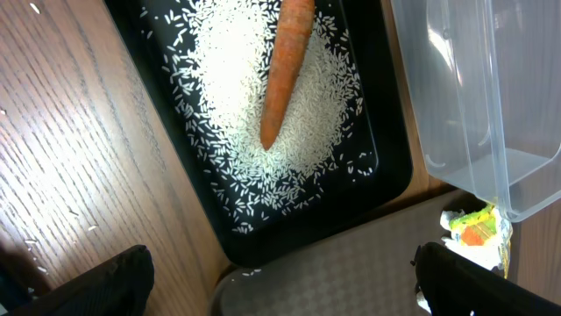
1. How much more forward travel do the fingers need to be level with the carrot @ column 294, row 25? I need it in centimetres.
16.7
2. What's the distance from my viewpoint to the black tray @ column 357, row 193? I need it in centimetres.
29.6
3. What's the lateral misalignment of the carrot relative to the jaws? I need it in centimetres. Use signs: + is right.
0.9
4. lateral offset of the black tray from the gripper fingers? I need it in centimetres. Positive means right.
7.7
5. Quick one: in the hand's frame, is the carrot up or down from the tool line, and how far? I need it in centimetres. Use signs: + is down.
-6.8
